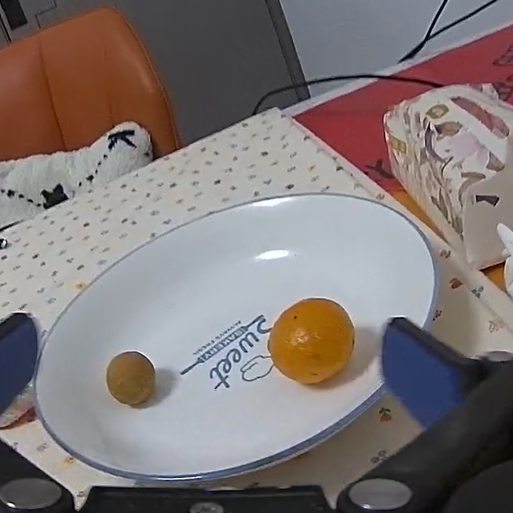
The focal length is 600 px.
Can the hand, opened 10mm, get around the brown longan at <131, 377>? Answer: No
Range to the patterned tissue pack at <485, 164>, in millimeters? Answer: 281mm
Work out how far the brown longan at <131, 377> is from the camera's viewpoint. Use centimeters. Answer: 28.2cm
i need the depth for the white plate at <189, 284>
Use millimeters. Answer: 358mm
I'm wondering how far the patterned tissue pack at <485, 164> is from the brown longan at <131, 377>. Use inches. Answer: 8.2in
